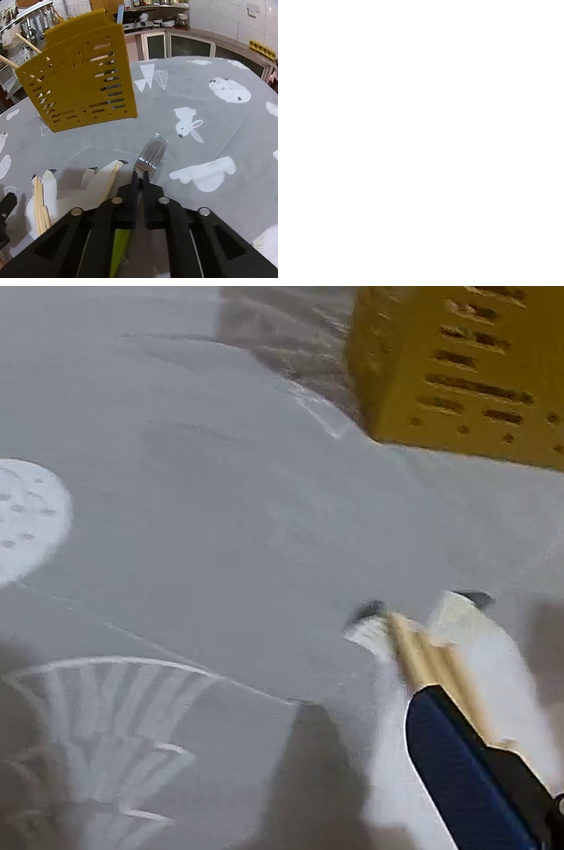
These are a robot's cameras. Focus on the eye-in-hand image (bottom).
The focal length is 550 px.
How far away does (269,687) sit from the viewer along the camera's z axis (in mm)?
144

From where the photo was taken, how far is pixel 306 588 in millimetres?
166

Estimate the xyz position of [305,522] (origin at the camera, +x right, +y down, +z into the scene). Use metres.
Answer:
(0.008, -0.015, 0.181)

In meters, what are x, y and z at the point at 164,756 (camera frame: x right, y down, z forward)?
(-0.027, 0.046, 0.127)

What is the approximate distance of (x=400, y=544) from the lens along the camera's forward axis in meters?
0.184

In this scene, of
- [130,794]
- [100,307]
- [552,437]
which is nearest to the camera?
[130,794]

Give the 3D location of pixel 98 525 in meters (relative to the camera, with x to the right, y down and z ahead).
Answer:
(-0.057, -0.013, 0.163)

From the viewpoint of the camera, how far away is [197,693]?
0.139m

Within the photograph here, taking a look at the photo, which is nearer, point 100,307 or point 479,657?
point 479,657

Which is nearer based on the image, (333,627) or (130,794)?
(130,794)

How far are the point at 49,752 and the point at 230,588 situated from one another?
0.070m

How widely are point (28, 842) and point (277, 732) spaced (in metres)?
0.068

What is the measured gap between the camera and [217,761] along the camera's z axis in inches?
5.08

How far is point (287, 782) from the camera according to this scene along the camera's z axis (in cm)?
12.9

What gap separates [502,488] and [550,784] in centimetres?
12.0

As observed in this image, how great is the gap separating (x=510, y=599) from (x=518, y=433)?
0.079m

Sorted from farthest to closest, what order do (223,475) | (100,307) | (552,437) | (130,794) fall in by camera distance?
(100,307) → (552,437) → (223,475) → (130,794)

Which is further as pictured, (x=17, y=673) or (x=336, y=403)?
(x=336, y=403)

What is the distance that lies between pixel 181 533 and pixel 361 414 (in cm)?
10.0

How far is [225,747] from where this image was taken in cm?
13.2

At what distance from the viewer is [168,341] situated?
229 millimetres

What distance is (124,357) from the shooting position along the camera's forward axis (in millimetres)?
218

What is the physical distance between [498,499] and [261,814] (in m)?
0.152
